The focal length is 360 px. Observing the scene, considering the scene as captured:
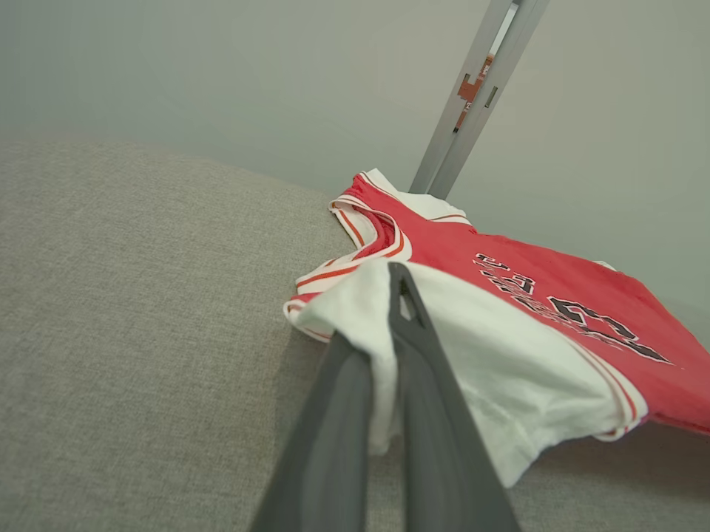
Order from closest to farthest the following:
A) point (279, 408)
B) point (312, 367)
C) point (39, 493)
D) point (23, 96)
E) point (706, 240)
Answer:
point (39, 493)
point (279, 408)
point (312, 367)
point (23, 96)
point (706, 240)

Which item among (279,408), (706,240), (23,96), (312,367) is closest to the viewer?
(279,408)

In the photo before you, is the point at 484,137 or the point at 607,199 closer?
the point at 484,137

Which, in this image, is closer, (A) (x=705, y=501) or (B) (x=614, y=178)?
(A) (x=705, y=501)

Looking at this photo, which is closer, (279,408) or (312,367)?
(279,408)

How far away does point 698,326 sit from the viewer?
0.43 metres

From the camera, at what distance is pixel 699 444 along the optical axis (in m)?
0.24

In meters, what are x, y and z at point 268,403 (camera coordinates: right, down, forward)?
(-0.042, 0.068, 0.180)

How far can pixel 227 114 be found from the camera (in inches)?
24.41

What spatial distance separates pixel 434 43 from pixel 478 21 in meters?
0.07

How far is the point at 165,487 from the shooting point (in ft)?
0.47

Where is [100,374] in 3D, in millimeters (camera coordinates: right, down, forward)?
(-117, 50, 170)

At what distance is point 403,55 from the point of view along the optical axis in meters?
0.56

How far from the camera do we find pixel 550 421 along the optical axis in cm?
13.1

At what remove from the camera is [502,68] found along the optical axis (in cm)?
56.4

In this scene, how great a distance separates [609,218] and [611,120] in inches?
8.45

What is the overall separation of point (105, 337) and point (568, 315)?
32.6cm

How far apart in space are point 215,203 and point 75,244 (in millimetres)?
104

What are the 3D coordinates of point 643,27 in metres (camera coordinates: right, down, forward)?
(0.458, -0.379, 0.515)

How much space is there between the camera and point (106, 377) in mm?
169

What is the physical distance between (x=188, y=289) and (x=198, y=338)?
0.04 metres

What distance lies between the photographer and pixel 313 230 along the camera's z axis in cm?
31.1

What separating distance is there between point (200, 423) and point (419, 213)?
281mm
